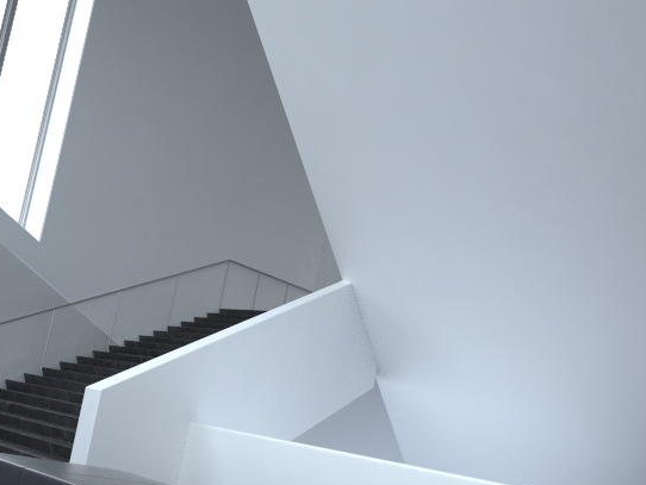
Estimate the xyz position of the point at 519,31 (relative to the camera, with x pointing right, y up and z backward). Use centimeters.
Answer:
(185, 199, -1010)

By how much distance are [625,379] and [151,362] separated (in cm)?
558

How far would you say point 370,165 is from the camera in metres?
14.0

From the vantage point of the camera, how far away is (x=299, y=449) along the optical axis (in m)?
11.3

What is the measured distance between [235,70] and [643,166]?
48.0 feet

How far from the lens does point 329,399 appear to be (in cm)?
1656

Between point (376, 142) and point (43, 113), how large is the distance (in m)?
8.64

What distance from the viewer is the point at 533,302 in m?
12.9

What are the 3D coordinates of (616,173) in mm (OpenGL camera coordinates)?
(2828, 662, -10204)

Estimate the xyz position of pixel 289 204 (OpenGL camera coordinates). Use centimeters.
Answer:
(-80, 89, -2508)

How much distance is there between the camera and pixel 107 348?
67.4 feet

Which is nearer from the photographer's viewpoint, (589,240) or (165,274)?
(589,240)

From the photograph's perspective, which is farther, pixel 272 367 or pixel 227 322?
pixel 227 322

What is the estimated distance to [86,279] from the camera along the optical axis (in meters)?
20.0

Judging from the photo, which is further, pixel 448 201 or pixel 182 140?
pixel 182 140

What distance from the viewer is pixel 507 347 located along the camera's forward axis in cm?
1408

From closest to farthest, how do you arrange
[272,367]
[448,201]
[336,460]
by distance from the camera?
[336,460] → [448,201] → [272,367]

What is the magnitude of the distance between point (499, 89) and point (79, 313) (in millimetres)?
11475

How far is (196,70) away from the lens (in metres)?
22.3

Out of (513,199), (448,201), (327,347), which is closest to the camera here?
(513,199)

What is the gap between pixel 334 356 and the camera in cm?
1657

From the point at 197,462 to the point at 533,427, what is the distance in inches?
198

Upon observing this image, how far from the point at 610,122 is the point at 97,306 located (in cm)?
1279
